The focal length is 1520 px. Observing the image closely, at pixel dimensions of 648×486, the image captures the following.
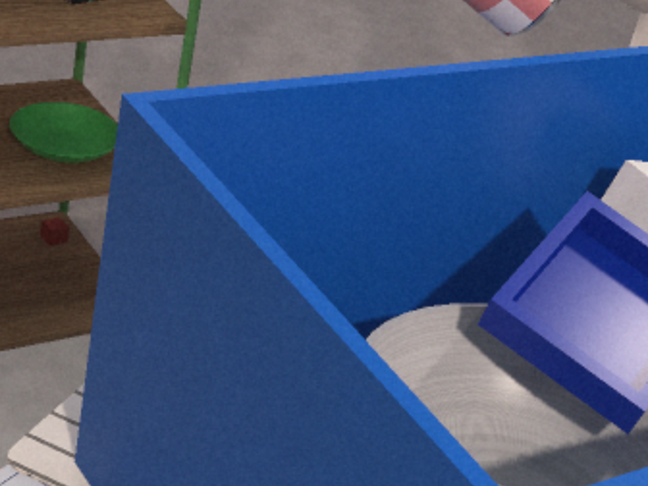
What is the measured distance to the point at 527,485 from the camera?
2.442 ft

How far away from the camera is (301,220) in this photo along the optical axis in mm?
790

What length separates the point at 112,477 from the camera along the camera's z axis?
77.4 cm

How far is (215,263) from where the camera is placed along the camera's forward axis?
2.121 feet

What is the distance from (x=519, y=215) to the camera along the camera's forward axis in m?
0.88
